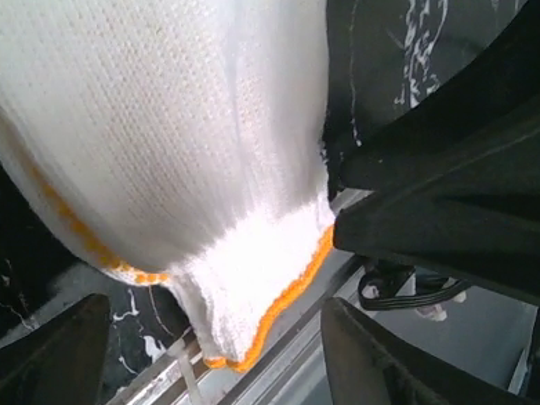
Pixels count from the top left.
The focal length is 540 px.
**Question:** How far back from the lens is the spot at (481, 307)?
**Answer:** 51.7 cm

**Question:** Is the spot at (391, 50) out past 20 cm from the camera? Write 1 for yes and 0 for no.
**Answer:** 1

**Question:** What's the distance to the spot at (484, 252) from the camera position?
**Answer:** 17.8 cm

